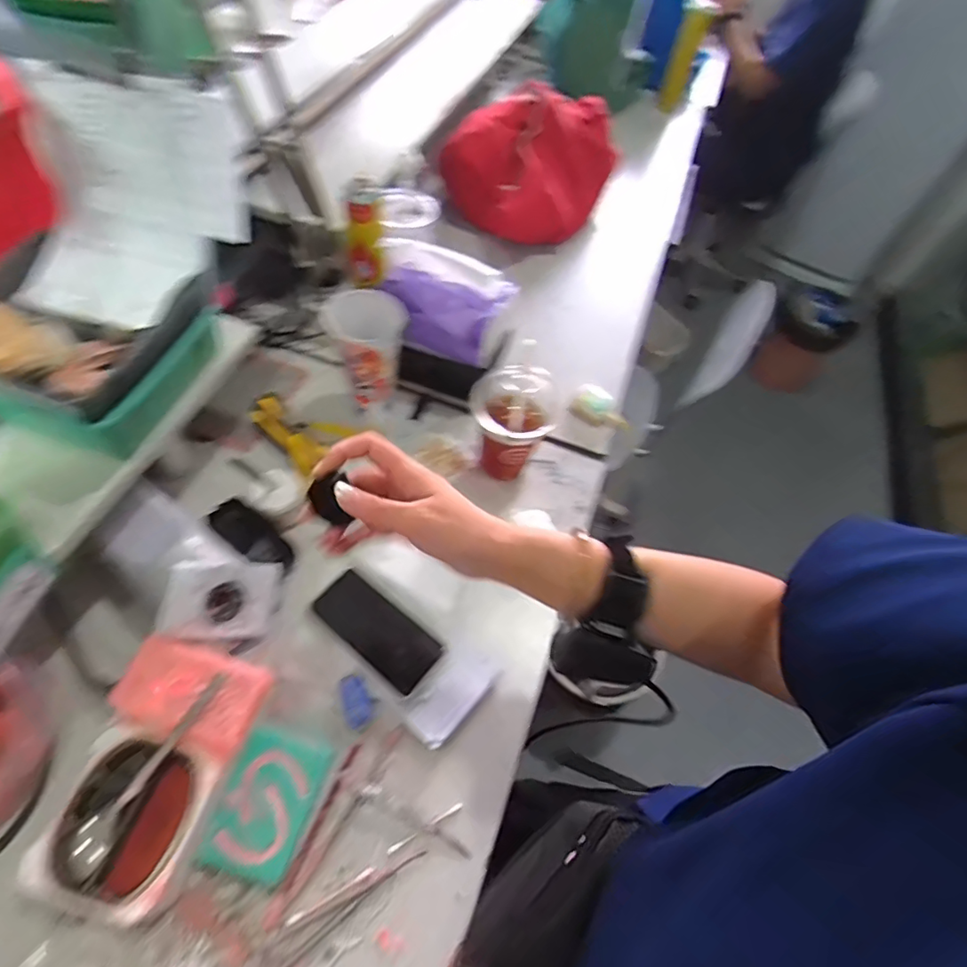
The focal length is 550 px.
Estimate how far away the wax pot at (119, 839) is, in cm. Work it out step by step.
Edges: (155, 737), (82, 919)
Real span across the view ≈ 15.9 cm
Span in the image = √((155 − 82)² + (919 − 737)²) = 196 px
Depth = focal length × real span ÷ span in the image = 550 × 15.9 ÷ 196 = 44.6 cm
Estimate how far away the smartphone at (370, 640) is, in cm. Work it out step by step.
Edges: (329, 585), (427, 675)
Real span across the view ≈ 14.0 cm
Span in the image = √((427 − 329)² + (675 − 585)²) = 133 px
Depth = focal length × real span ÷ span in the image = 550 × 14.0 ÷ 133 = 57.9 cm
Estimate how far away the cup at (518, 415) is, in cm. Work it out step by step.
Edges: (512, 363), (512, 481)
Real span across the view ≈ 14.3 cm
Span in the image = 481 − 363 = 118 px
Depth = focal length × real span ÷ span in the image = 550 × 14.3 ÷ 118 = 66.7 cm
